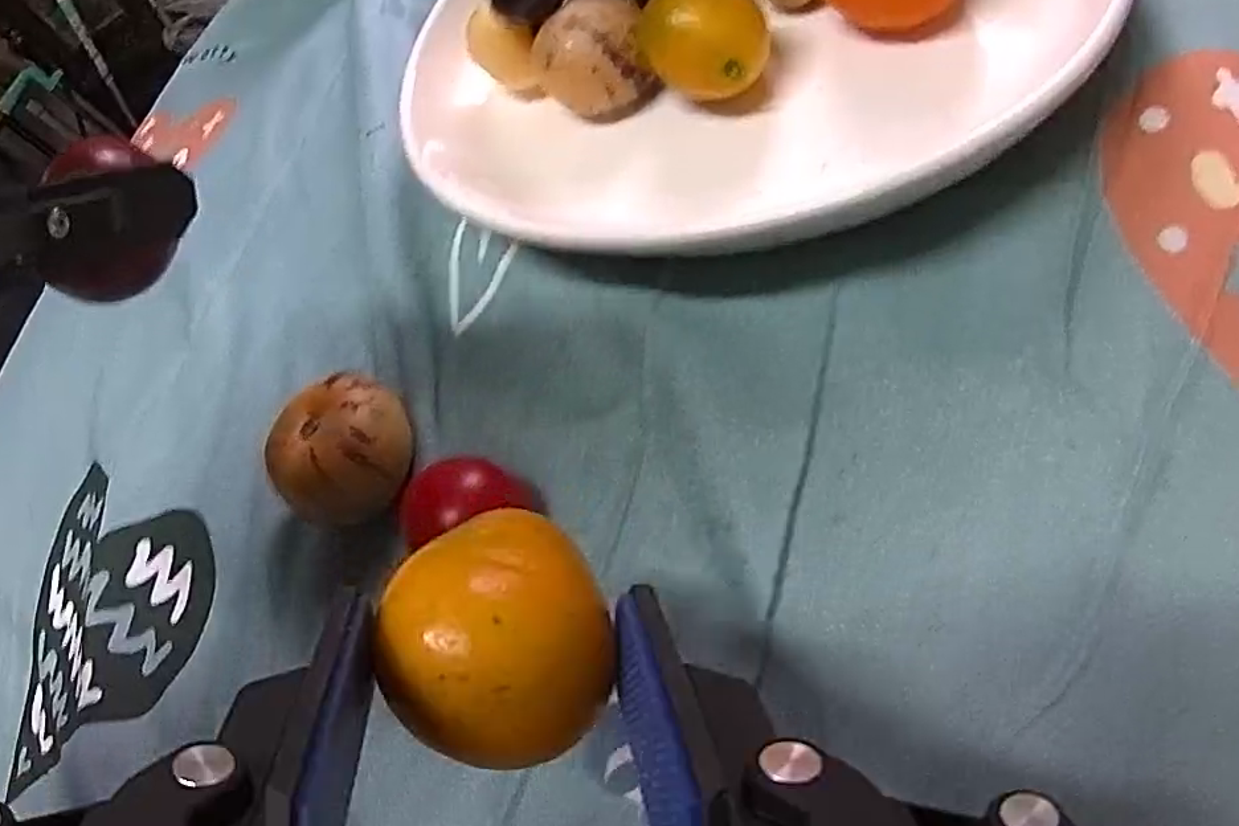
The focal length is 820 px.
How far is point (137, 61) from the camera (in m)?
1.524
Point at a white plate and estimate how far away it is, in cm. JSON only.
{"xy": [859, 123], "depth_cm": 19.3}
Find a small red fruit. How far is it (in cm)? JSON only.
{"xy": [456, 487], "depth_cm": 19.3}
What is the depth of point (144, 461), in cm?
31.5
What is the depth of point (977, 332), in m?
0.156
